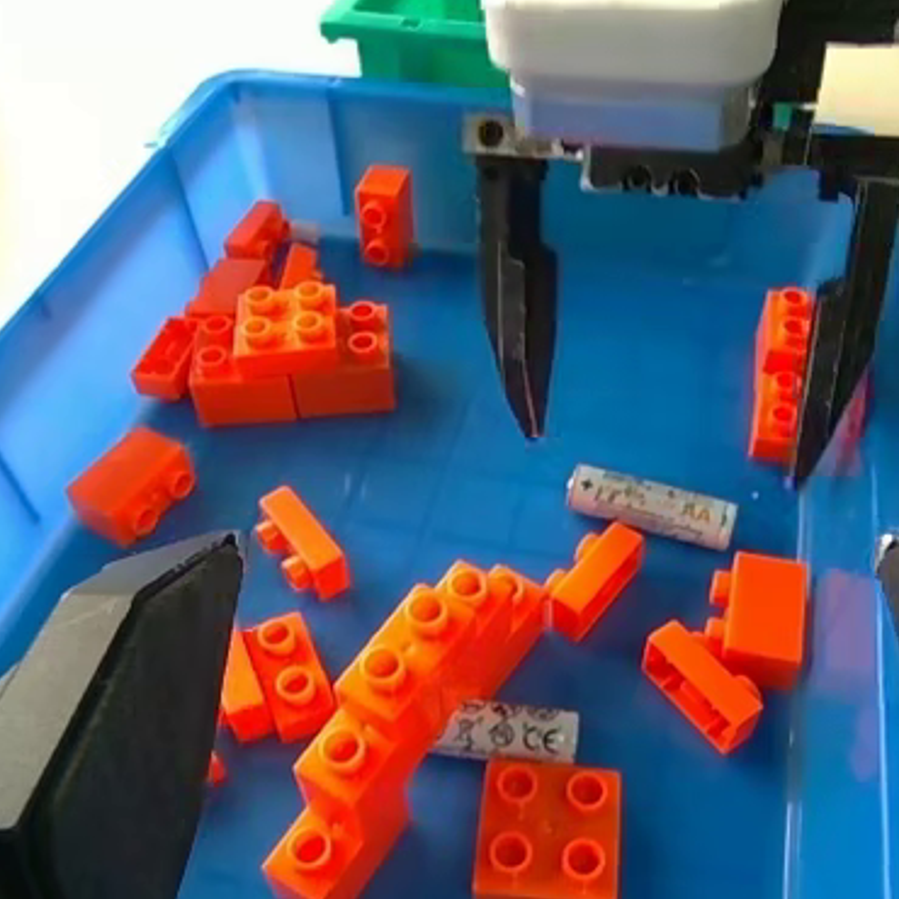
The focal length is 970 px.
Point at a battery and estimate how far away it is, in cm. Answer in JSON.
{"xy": [662, 509], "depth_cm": 26.2}
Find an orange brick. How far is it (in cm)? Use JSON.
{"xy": [547, 841], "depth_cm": 20.4}
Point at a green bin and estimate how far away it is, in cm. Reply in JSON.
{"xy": [402, 40], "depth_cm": 32.6}
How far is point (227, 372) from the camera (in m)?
0.288
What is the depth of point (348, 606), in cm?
25.5
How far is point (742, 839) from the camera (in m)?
0.213
